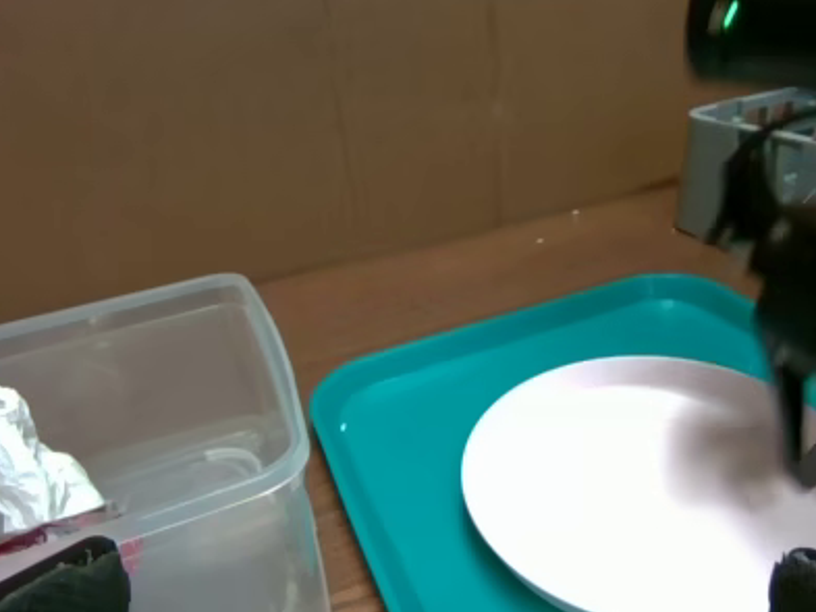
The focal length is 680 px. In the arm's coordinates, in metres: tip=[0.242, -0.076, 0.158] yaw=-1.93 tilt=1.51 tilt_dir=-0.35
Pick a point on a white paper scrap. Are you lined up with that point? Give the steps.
White paper scrap: pixel (23, 461)
Going straight down, the gripper lands: below the picture
Error right in the picture ≈ -0.185 m
Error up in the picture ≈ 0.148 m
Picture right, in the arm's axes = (cos(yaw), sin(yaw)) = (cos(-1.93), sin(-1.93)) = (-0.352, -0.936)
Picture up, in the arm's axes = (-sin(yaw), cos(yaw)) = (0.936, -0.352)
Move = error right * picture right + error up * picture up = -0.185 * (-0.352, -0.936) + 0.148 * (0.936, -0.352) = (0.204, 0.121) m
Target = tip + move = (0.242, -0.076) + (0.204, 0.121) = (0.446, 0.045) m
Length of the move = sqrt(0.204^2 + 0.121^2) = 0.237 m
Lined up (within 0.02 m)? 0.237 >= 0.02, so no
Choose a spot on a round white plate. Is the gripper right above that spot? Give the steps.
Round white plate: pixel (619, 505)
Going straight down, the gripper lands: below the picture
Error right in the picture ≈ 0.067 m
Error up in the picture ≈ 0.177 m
Picture right, in the arm's axes = (cos(yaw), sin(yaw)) = (cos(-1.93), sin(-1.93)) = (-0.352, -0.936)
Picture up, in the arm's axes = (-sin(yaw), cos(yaw)) = (0.936, -0.352)
Move = error right * picture right + error up * picture up = 0.067 * (-0.352, -0.936) + 0.177 * (0.936, -0.352) = (0.142, -0.125) m
Target = tip + move = (0.242, -0.076) + (0.142, -0.125) = (0.384, -0.201) m
Length of the move = sqrt(0.142^2 + (-0.125)^2) = 0.189 m
Lined up (within 0.02 m)? 0.189 >= 0.02, so no
